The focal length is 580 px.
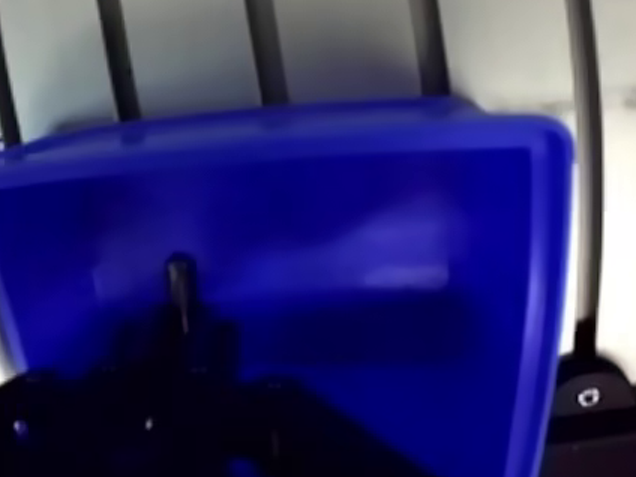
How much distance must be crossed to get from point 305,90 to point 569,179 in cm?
9.7

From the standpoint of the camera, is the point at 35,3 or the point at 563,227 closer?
the point at 563,227

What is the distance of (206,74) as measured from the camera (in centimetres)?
17.6

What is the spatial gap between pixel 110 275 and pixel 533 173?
5.93 inches

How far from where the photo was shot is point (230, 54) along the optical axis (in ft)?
0.568

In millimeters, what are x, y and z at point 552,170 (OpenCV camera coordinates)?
(45, -13, 103)

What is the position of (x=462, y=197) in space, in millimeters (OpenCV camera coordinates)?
(45, -13, 175)

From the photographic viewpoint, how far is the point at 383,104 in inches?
6.71

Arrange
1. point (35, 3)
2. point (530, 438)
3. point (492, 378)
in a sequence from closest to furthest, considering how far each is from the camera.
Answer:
point (530, 438) < point (492, 378) < point (35, 3)

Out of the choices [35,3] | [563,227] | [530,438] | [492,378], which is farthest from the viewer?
[35,3]

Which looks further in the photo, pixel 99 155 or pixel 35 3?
pixel 35 3

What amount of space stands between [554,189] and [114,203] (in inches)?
5.63

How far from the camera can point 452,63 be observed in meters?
0.167

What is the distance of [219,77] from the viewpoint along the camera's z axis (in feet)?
0.576

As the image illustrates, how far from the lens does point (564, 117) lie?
0.552ft

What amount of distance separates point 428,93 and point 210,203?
7.8 centimetres

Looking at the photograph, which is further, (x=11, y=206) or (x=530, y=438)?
(x=11, y=206)

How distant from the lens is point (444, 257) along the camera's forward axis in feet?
0.600

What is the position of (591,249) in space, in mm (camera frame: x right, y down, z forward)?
(96, 3, 185)

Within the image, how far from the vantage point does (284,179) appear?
0.180 m

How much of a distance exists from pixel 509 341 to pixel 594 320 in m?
0.080

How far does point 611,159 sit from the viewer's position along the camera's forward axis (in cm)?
17.0

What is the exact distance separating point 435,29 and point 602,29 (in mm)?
54
